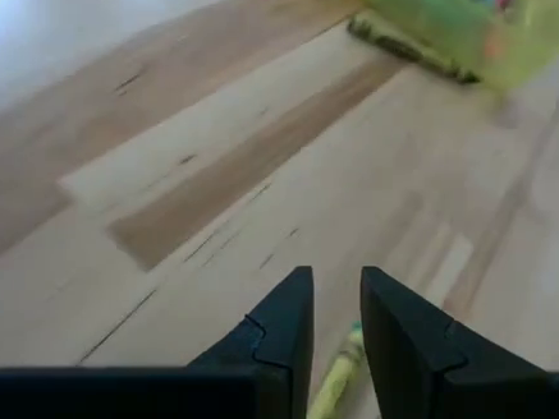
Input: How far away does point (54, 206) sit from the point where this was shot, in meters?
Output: Maybe 0.141 meters.
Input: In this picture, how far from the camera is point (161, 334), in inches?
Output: Roughly 5.2 inches from the viewpoint.
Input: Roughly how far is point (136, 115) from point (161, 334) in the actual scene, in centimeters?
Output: Close to 8.7 centimeters.
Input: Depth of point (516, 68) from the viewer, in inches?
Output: About 9.6 inches from the camera.
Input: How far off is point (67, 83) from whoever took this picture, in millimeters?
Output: Close to 165 millimeters.
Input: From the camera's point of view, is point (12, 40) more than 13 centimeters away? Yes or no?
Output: yes
